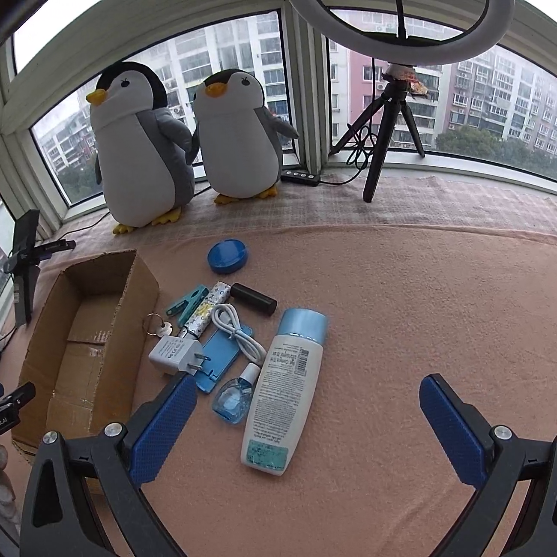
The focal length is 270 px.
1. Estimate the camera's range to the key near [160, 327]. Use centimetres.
Around 26 cm.
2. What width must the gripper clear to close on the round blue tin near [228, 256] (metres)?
0.05 m or so.
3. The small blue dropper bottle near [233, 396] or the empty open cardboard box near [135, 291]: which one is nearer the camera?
The nearer one is the small blue dropper bottle.
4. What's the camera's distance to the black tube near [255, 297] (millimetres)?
The black tube near [255, 297] sits about 261 mm away.
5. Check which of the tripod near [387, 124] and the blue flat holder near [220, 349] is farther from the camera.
The more distant is the tripod.
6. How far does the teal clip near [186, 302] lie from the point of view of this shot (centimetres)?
I'd say 27 cm.
